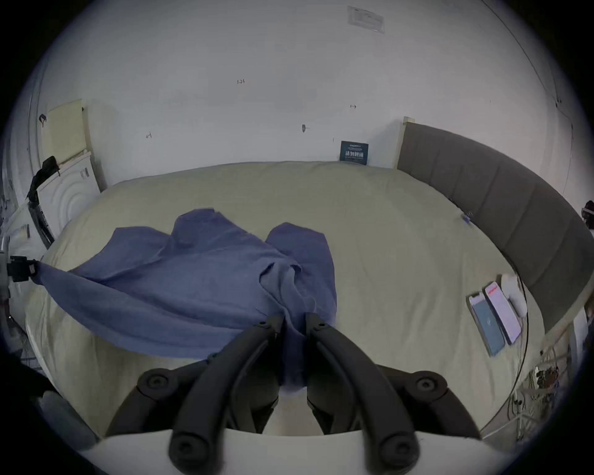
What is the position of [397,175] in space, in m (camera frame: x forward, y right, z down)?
(0.729, 0.485, -0.300)

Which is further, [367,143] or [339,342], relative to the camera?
[367,143]

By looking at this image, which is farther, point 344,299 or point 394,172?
point 394,172

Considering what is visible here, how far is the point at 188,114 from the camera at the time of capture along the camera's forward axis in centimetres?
69.2

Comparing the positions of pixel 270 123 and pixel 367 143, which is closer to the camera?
pixel 270 123

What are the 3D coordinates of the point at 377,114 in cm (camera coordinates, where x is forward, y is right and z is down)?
(77.8, 46.3, -70.5)

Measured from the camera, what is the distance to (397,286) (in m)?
0.267

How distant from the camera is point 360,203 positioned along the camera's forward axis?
49.1 cm

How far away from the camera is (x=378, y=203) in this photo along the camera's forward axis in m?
0.493

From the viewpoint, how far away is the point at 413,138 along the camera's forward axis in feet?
2.291

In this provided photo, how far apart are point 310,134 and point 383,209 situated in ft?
2.120

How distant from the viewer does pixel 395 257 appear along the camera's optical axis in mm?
319

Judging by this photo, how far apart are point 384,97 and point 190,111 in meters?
1.090

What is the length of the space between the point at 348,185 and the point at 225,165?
2.101 ft

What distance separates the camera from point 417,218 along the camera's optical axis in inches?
16.89

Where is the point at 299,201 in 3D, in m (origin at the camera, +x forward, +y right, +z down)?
(0.485, 0.005, -0.101)

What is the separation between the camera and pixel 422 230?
0.386 meters

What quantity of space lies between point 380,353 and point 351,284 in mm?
122

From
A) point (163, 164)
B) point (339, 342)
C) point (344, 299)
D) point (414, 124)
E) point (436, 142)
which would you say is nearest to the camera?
point (339, 342)

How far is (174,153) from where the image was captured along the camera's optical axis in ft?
2.666

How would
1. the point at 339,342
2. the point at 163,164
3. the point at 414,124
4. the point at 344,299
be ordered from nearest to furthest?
the point at 339,342, the point at 344,299, the point at 414,124, the point at 163,164

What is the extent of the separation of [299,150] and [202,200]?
0.635 m

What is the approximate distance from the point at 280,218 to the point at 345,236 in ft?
0.515
